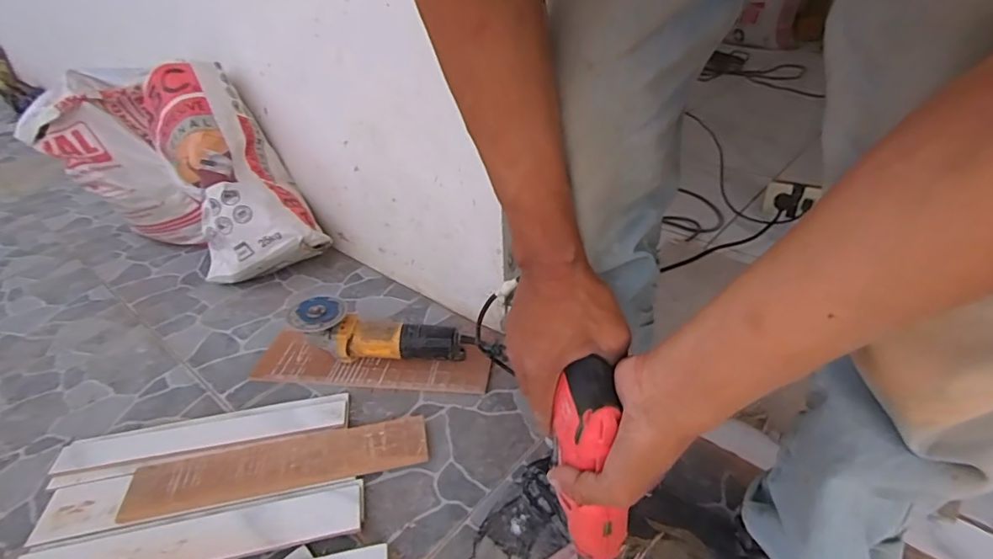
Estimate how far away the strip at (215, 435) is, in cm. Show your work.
Opposite edges: (55, 460), (347, 406)
Actual span ~ 44.0 cm
Apparent span = sqrt((347 - 55)**2 + (460 - 406)**2) = 297 px
Focal length ~ 530 px
Distance = focal length * actual span / apparent span = 530 * 44.0 / 297 = 78.5 cm
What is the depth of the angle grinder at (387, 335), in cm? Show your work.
Opposite edges: (288, 316), (462, 359)
Actual span ~ 29.8 cm
Apparent span = sqrt((462 - 288)**2 + (359 - 316)**2) = 179 px
Distance = focal length * actual span / apparent span = 530 * 29.8 / 179 = 88.2 cm
